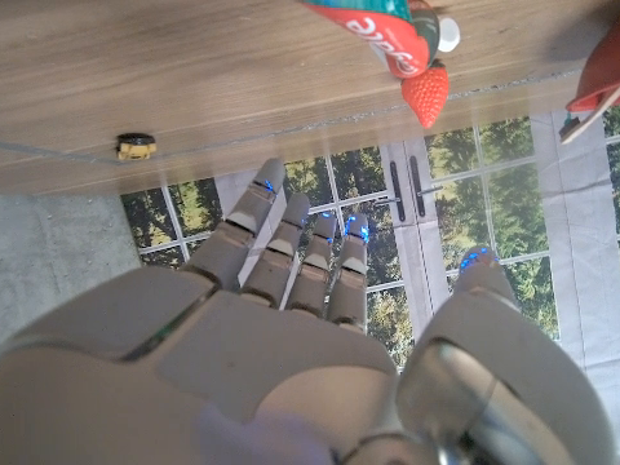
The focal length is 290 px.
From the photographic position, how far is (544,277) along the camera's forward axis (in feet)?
1.902

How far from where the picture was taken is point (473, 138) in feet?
1.923

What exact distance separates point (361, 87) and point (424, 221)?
41.2 centimetres

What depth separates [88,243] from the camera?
64.5 centimetres

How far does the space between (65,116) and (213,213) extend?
0.451 meters

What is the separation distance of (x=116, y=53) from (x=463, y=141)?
1.987ft

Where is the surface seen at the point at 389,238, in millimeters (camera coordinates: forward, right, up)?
(638, 184, -12)

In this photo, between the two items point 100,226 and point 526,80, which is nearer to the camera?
point 526,80

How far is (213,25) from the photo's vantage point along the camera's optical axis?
0.553 feet

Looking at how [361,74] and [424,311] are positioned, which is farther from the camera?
[424,311]

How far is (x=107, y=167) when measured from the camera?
0.446 meters

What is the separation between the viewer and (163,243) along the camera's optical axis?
741 mm

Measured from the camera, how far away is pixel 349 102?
31.8 centimetres

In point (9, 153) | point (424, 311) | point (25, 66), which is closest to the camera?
point (25, 66)

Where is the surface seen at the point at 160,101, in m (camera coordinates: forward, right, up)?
(0.255, -0.117, 0.097)

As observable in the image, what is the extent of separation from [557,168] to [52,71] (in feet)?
2.549

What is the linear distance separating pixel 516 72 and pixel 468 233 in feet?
1.207

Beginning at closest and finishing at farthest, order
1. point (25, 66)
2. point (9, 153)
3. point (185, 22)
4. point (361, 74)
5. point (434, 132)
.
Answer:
point (185, 22)
point (25, 66)
point (361, 74)
point (9, 153)
point (434, 132)

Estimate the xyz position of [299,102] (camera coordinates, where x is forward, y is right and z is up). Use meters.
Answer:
(0.298, -0.008, 0.120)

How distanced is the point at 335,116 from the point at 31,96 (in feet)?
0.859

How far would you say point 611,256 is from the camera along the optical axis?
550 mm

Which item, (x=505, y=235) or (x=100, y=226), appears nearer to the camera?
(x=505, y=235)

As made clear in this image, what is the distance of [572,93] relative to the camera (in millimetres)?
432
